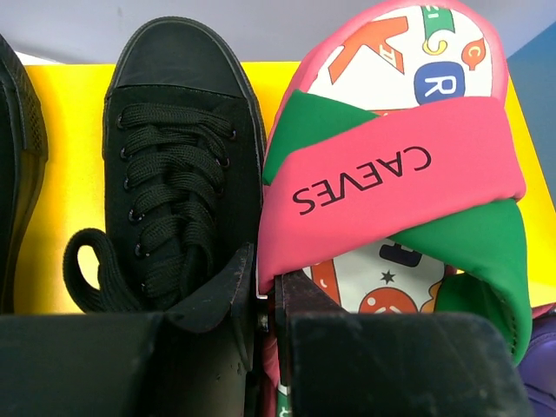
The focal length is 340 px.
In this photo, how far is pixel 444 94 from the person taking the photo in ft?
0.419

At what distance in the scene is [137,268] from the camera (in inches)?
5.15

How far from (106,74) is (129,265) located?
141mm

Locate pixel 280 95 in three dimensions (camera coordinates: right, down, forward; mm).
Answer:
(0, -81, 231)

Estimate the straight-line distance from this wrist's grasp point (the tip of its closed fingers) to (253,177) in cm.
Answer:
3.9

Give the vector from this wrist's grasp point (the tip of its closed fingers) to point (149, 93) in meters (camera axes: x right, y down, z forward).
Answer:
(-0.056, -0.073, 0.011)

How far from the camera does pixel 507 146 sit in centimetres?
11.1

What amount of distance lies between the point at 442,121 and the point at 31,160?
0.193 meters

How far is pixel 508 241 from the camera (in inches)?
4.14

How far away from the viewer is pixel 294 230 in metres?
0.110

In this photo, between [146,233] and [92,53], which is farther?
[92,53]

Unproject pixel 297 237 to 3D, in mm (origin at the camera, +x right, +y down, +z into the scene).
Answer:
(5, 8, 109)

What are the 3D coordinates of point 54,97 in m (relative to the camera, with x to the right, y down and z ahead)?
(-0.133, -0.068, 0.198)

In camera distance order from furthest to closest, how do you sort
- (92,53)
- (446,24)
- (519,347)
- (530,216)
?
(92,53) → (530,216) → (446,24) → (519,347)

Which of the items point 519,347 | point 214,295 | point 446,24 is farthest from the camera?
point 446,24

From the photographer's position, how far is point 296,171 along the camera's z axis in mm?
119

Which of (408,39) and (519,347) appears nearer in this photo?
(519,347)

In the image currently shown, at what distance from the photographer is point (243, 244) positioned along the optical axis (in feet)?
0.458

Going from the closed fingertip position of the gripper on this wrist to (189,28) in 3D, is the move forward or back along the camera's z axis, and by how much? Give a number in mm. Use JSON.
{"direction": "forward", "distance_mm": 30}

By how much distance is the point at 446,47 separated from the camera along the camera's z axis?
134 millimetres

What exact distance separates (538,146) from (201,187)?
0.899 feet

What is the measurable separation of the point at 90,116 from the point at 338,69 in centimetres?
15.0

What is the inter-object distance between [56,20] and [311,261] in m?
0.489

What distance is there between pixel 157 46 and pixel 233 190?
8.6 centimetres

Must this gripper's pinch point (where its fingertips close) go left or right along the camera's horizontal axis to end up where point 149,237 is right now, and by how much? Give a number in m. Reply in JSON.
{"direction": "left", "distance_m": 0.045}

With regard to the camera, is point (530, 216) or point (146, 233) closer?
point (146, 233)

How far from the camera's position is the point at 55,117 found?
0.196 meters
